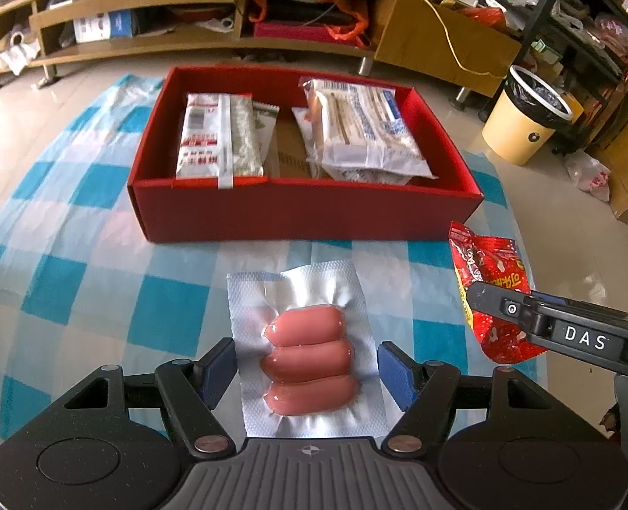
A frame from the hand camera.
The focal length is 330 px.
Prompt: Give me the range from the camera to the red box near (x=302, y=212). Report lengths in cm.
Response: Approx. 24 cm

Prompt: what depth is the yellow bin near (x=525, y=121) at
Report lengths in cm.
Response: Approx. 79 cm

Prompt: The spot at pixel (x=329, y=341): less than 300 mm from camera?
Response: Yes

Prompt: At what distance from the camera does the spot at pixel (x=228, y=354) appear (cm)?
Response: Approx. 13 cm

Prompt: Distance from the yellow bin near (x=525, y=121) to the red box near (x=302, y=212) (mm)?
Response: Approx. 937 mm

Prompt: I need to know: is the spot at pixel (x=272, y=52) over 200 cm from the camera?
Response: No

